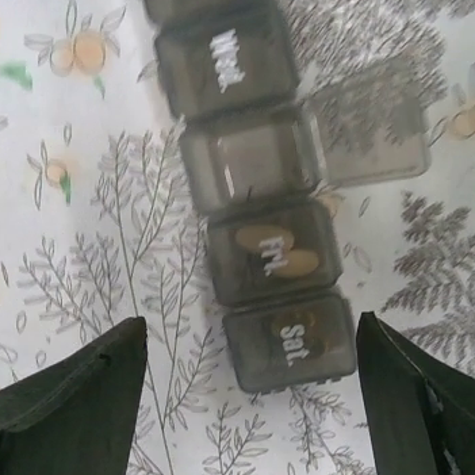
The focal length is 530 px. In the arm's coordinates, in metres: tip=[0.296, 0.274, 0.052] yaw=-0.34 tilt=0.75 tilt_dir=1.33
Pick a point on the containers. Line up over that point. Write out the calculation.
Containers: at (256, 190)
Where the gripper would land: (255, 318)
Gap right in the image: about 0.000 m
Gap up in the image: about 0.038 m
Image right, in the arm's axes = (cos(yaw), sin(yaw)) = (cos(-0.34), sin(-0.34)) = (0.943, -0.333)
Image up, in the arm's axes = (-sin(yaw), cos(yaw)) = (0.333, 0.943)
Move = gap right * image right + gap up * image up = 0.000 * (0.943, -0.333) + 0.038 * (0.333, 0.943) = (0.013, 0.036) m
Target = tip + move = (0.296, 0.274) + (0.013, 0.036) = (0.309, 0.310) m
Length of the move = sqrt(0.013^2 + 0.036^2) = 0.038 m
Already lined up (within 0.02 m)? 0.038 >= 0.02, so no
